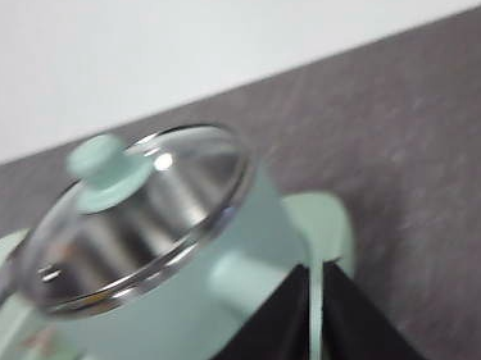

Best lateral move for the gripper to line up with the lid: left.
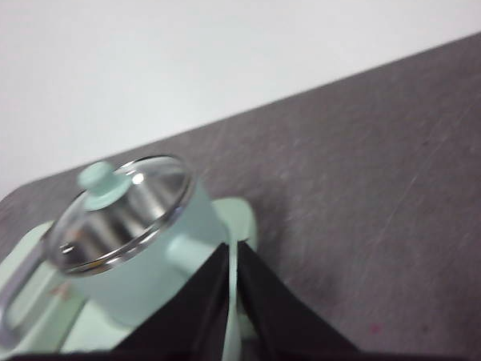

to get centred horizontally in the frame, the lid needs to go right.
